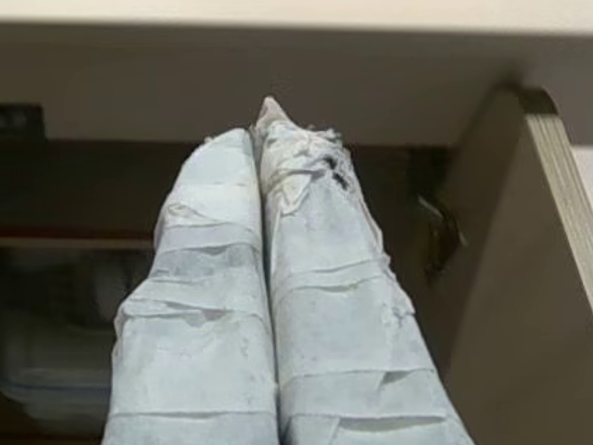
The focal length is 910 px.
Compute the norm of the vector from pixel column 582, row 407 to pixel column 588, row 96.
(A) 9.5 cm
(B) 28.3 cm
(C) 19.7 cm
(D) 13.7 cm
D
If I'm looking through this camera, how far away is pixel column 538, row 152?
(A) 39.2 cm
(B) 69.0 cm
A
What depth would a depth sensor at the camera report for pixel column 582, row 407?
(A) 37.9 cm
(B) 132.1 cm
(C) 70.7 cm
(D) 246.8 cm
A
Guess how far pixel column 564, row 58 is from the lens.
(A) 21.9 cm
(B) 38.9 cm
B
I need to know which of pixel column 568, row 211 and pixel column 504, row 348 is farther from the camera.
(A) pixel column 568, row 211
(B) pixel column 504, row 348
B
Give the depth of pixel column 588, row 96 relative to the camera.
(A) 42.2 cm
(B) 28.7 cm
A
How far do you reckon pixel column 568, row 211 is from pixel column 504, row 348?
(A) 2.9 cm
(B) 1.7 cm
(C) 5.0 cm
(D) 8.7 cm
D
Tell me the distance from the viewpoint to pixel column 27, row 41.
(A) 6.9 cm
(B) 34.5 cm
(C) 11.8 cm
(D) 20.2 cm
B
